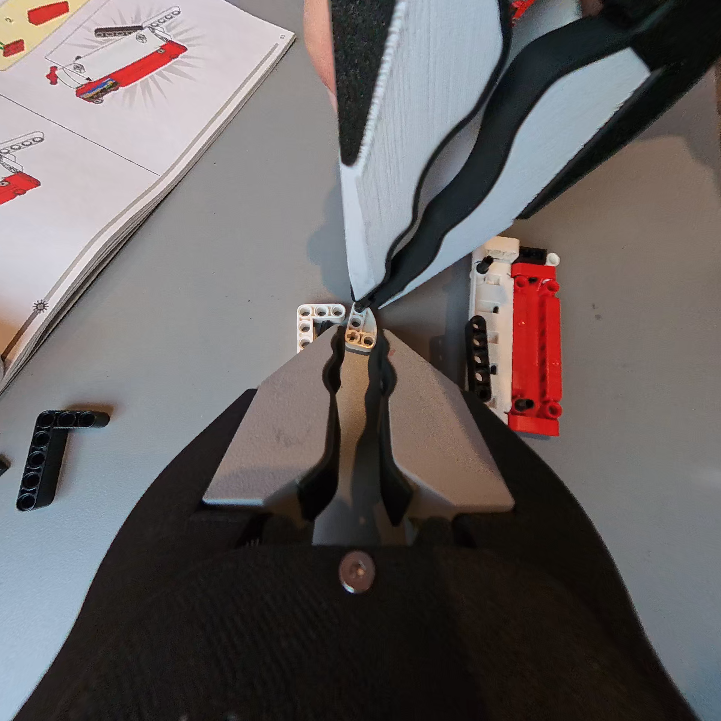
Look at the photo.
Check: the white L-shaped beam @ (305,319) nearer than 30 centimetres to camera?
yes
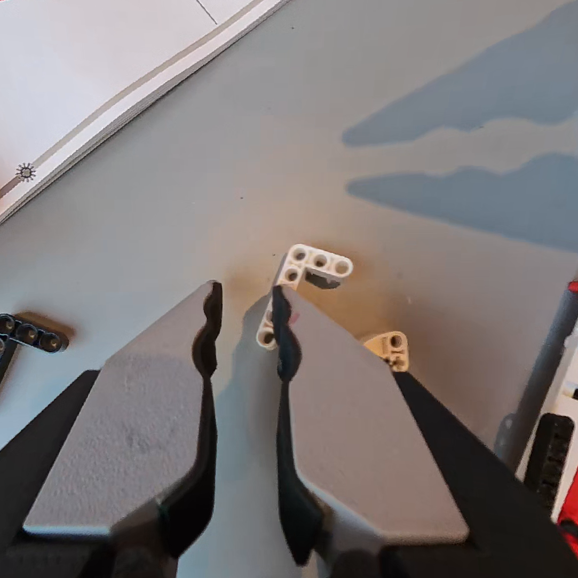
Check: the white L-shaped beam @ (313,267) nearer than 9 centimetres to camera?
no
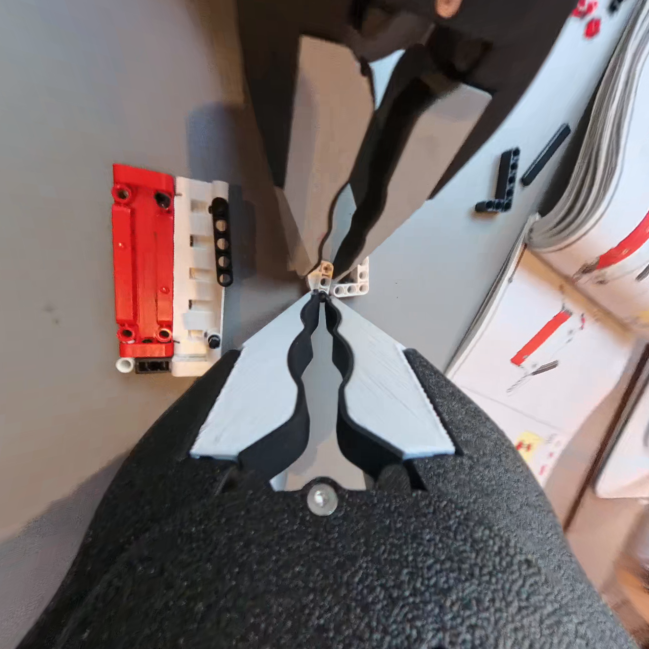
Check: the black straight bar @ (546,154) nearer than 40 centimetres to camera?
yes
